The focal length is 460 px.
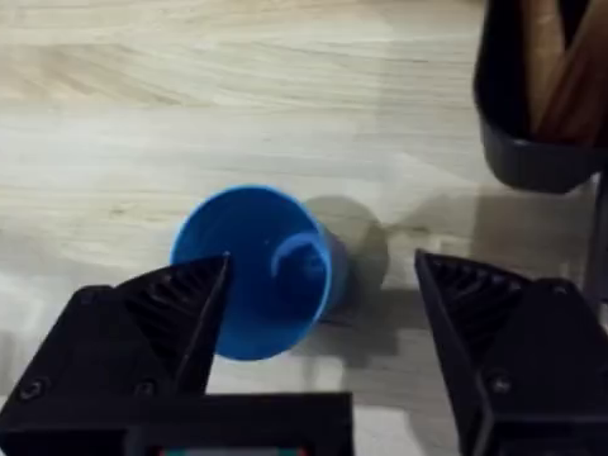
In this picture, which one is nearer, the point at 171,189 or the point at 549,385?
the point at 549,385

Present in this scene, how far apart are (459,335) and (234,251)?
0.500ft

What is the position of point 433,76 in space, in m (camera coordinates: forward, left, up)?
(0.291, -0.083, 0.096)

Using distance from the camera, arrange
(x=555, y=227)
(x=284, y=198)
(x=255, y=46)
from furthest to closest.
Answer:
1. (x=255, y=46)
2. (x=555, y=227)
3. (x=284, y=198)

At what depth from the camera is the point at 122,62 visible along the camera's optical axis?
14.21 inches

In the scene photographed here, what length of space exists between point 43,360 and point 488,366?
0.392 ft

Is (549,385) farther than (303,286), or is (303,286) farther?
(303,286)

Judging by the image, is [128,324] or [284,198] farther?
[284,198]

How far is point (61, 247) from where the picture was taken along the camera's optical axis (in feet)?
1.175

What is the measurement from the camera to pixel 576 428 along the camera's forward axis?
0.107m

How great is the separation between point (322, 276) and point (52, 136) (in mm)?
247

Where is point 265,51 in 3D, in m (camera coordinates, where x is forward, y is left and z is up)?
(0.327, 0.027, 0.125)

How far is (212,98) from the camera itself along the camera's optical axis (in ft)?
1.099

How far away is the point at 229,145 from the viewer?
32.7 cm

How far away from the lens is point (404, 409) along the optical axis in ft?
0.907

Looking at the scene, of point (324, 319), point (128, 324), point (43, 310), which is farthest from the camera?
point (43, 310)

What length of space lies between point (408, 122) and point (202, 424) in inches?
9.37

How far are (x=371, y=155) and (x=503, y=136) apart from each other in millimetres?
142

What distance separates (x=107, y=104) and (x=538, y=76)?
0.304 metres

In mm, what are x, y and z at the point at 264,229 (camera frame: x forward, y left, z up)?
(276, 24, -1)

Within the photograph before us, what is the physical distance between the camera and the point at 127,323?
0.139 m

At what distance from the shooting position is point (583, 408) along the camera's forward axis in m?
0.107

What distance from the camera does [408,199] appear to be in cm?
28.8
